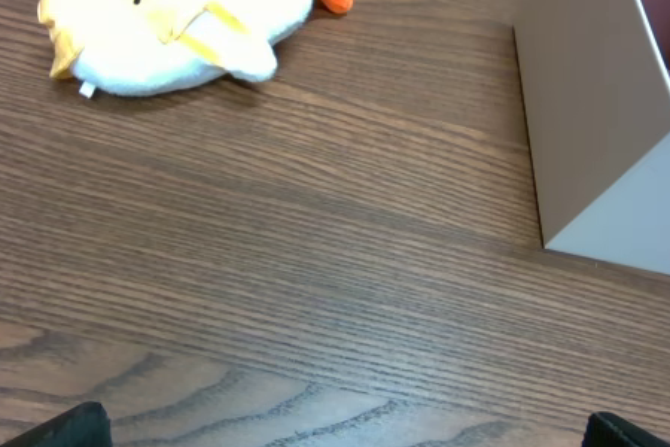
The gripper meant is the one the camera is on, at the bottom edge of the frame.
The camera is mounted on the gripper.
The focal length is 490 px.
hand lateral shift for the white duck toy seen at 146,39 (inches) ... left by 3.5
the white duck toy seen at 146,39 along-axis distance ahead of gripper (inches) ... 6.4
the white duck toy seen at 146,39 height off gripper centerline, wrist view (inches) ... up by 2.6
